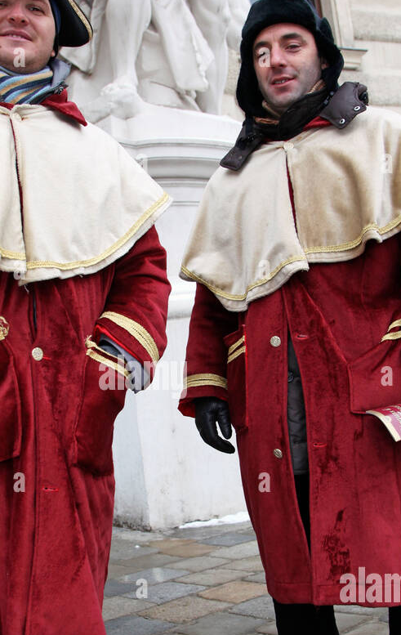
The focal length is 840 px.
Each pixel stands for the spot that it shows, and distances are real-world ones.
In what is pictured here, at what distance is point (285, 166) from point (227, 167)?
0.19 metres

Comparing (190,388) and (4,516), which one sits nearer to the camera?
(4,516)

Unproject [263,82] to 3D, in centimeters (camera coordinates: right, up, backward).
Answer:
(16, 61, -232)

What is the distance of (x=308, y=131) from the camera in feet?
7.40

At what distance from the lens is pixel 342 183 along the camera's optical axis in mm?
2155

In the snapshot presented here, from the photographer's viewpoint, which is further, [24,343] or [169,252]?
[169,252]

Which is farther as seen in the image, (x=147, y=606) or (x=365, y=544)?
(x=147, y=606)

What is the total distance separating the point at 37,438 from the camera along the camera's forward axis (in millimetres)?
1615

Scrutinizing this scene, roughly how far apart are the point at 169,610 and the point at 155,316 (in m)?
2.16

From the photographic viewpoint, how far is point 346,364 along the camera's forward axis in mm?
2057

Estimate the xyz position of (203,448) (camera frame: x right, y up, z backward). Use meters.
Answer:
(0.02, -0.82, -5.23)

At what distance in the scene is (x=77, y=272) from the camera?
1744mm

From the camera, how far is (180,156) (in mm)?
5571

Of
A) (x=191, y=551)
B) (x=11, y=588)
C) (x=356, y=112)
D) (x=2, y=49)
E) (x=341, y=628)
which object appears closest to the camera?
(x=11, y=588)

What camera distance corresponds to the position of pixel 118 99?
18.8 feet

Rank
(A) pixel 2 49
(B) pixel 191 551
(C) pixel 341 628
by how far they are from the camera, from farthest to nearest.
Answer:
(B) pixel 191 551
(C) pixel 341 628
(A) pixel 2 49

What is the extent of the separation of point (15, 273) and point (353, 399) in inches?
33.8

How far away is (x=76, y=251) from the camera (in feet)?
5.78

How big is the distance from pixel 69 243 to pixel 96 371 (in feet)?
0.91

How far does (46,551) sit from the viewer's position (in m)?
1.55

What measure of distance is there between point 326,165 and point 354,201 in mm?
121

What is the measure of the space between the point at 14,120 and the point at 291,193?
751 millimetres

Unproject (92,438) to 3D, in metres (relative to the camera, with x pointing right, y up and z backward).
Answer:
(-0.22, -0.24, -1.66)
